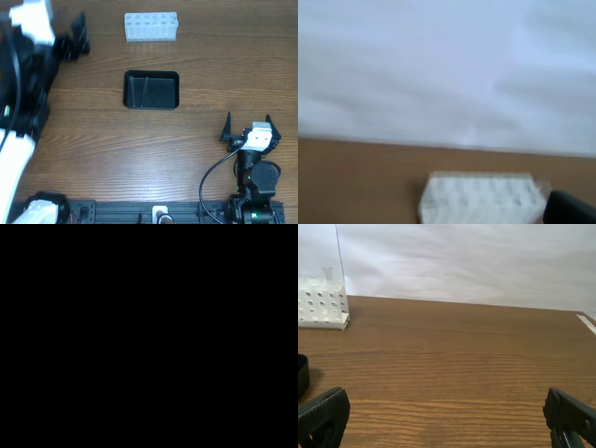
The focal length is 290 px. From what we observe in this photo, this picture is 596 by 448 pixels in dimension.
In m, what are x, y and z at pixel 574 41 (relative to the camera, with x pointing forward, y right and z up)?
(0.526, 0.209, 0.119)

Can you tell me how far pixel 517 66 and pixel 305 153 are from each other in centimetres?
41.5

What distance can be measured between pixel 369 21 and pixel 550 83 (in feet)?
1.16

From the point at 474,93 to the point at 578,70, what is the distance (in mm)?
191

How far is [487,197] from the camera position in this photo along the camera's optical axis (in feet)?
1.51

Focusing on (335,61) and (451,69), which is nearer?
(335,61)

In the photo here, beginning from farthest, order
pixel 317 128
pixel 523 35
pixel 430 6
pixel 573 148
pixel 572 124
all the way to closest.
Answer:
pixel 573 148
pixel 572 124
pixel 317 128
pixel 523 35
pixel 430 6

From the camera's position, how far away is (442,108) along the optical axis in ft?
1.85

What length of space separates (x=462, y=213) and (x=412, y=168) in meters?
0.15

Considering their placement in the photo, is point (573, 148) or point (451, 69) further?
point (573, 148)

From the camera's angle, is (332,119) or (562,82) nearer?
(332,119)

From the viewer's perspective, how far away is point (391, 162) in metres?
0.56

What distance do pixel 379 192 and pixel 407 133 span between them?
5.34 inches

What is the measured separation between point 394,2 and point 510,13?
179 mm

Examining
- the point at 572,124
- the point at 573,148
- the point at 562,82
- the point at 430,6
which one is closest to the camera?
the point at 430,6

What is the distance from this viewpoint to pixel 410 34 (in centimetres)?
44.8

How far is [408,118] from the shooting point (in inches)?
22.18

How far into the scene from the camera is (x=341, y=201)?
0.47 metres

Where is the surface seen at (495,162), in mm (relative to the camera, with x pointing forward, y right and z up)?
(653, 98, -105)

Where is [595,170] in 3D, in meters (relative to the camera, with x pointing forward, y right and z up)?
(0.734, 0.332, -0.131)

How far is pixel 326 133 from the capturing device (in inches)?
21.61

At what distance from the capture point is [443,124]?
1.942 feet

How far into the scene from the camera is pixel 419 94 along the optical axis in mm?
531
